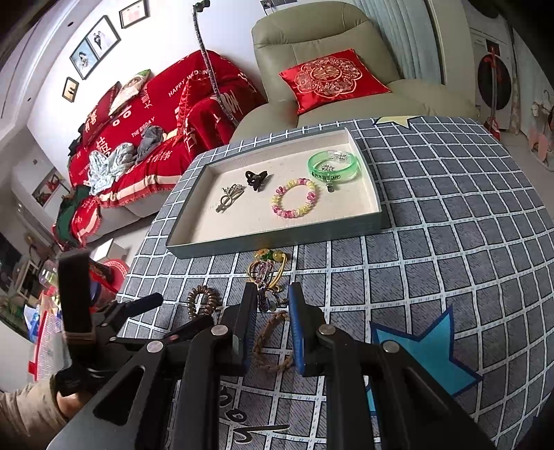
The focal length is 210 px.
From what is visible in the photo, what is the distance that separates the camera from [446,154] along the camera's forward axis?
24.4cm

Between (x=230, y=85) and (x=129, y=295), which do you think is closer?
(x=129, y=295)

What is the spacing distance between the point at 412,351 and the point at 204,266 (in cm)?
26.9

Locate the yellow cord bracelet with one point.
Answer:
(274,263)

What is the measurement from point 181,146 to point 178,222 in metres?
0.866

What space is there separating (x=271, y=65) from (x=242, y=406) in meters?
1.337

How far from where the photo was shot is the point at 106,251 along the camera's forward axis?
4.209 feet

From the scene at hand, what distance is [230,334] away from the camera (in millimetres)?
77

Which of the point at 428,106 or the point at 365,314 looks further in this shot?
the point at 428,106

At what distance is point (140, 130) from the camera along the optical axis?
138.6 cm

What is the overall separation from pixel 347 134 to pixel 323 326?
34.5cm

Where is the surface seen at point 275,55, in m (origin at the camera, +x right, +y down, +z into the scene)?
(0.024, -1.007, 0.865)

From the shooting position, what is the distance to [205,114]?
80.3 centimetres

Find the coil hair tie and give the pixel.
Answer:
(203, 299)

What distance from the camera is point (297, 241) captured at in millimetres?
243

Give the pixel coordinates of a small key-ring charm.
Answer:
(264, 277)

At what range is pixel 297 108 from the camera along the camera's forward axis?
0.861m

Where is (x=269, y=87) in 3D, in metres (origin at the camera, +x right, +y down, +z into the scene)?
(-0.007, -0.840, 0.992)

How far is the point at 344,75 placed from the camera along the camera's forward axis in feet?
2.227

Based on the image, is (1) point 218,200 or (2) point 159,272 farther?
(1) point 218,200
